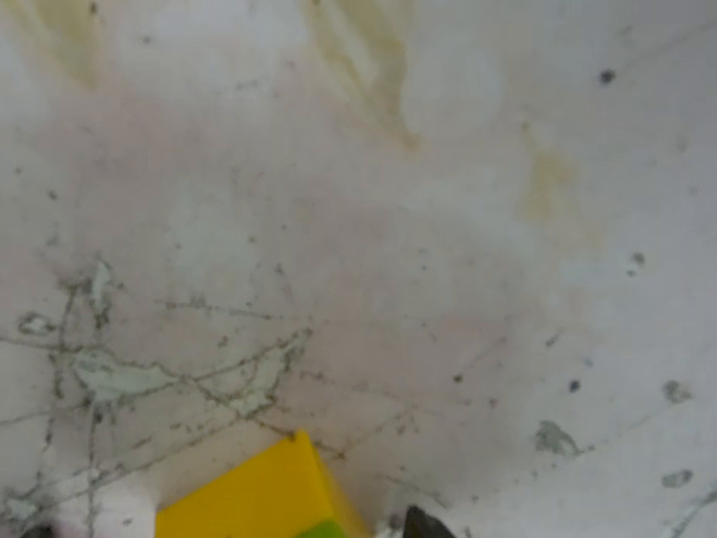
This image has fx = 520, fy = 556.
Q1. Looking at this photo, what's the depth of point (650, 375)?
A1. 0.114 metres

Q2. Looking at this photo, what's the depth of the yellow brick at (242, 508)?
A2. 0.084 metres

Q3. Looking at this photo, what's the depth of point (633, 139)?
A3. 0.095 metres

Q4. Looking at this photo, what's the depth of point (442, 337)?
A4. 0.097 metres

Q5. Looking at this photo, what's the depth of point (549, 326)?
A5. 0.103 metres

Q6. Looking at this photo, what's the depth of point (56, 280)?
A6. 0.071 metres

